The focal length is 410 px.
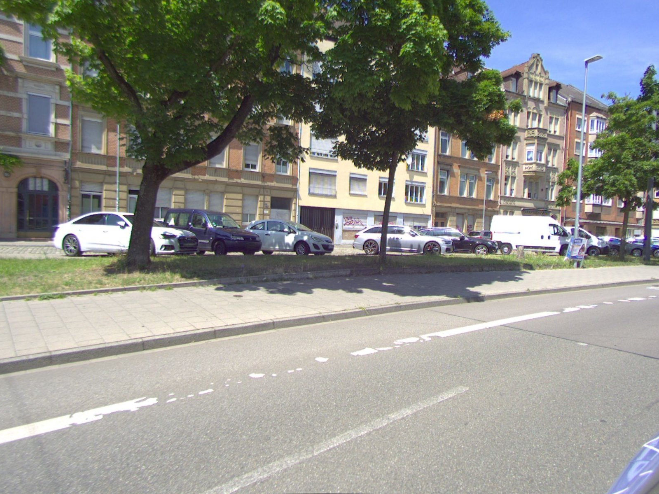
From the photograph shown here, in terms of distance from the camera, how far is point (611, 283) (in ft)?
44.5

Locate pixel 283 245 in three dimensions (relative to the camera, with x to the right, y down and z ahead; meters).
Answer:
(-1.79, -0.05, 15.92)

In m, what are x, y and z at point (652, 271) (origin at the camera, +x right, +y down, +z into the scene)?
(13.27, 0.97, 16.87)

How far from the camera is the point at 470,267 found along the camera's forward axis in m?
14.3

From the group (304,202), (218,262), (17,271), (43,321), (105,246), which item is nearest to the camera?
(43,321)

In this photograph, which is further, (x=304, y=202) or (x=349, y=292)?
(x=304, y=202)

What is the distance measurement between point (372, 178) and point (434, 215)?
7560 mm

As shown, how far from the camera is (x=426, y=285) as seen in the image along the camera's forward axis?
35.0 feet

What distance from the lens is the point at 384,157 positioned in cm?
1358

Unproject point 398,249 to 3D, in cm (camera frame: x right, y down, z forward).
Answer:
(327, 12, 1937)

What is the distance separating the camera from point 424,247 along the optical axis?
18.9 metres

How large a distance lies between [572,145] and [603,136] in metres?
31.2

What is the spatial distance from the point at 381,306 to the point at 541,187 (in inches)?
1702

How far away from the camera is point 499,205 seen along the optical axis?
41.8 metres

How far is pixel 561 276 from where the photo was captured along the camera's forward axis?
1389 centimetres

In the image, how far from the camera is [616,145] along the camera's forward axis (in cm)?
2010

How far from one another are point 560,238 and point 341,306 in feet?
72.3

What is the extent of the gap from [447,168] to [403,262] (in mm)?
26751

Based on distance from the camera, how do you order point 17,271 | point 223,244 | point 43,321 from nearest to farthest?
point 43,321
point 17,271
point 223,244

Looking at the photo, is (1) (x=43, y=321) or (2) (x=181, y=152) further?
(2) (x=181, y=152)

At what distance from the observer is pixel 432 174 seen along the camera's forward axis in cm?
3662

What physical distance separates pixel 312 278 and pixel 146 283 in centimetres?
396

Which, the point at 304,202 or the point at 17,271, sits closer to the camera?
the point at 17,271
